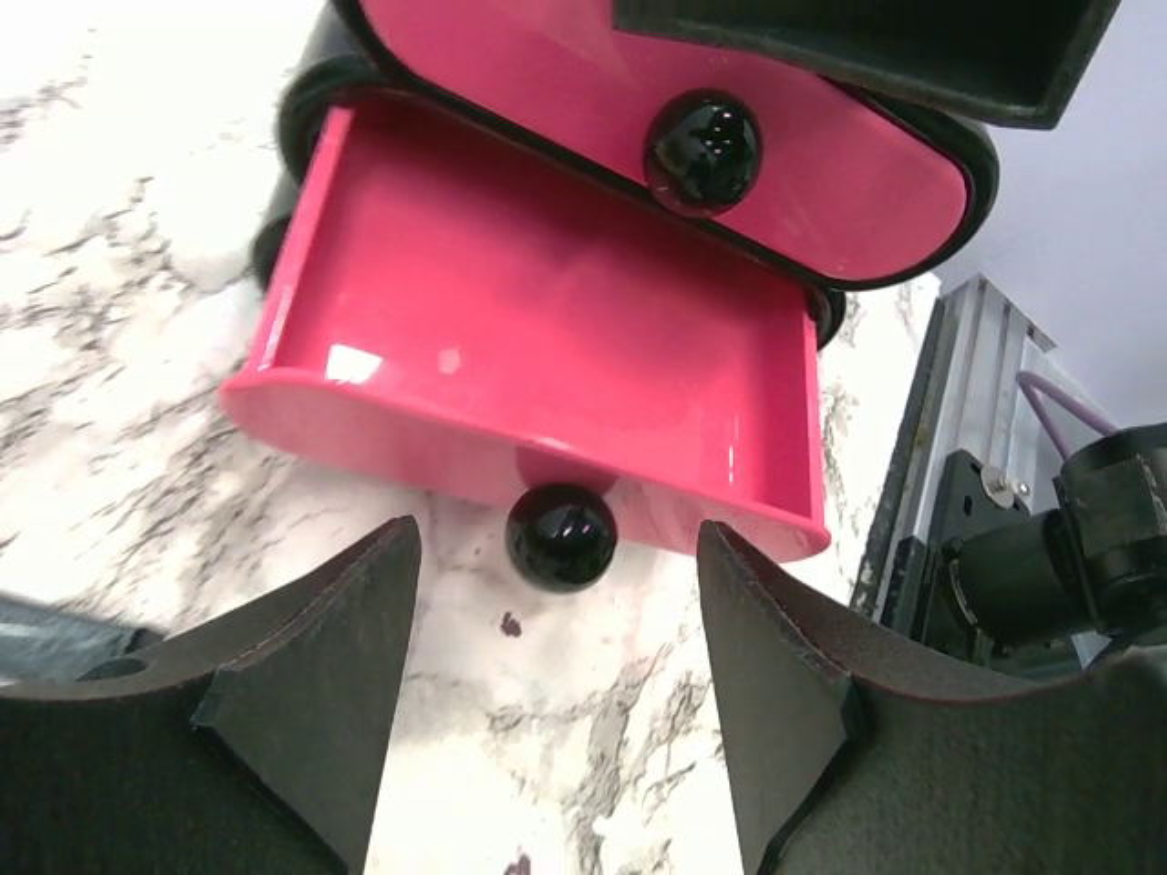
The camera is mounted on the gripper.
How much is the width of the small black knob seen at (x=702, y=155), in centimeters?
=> The real-world width of the small black knob seen at (x=702, y=155) is close to 2.8 cm.
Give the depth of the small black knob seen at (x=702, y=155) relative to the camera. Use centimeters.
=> The small black knob seen at (x=702, y=155) appears at a camera distance of 17.3 cm.
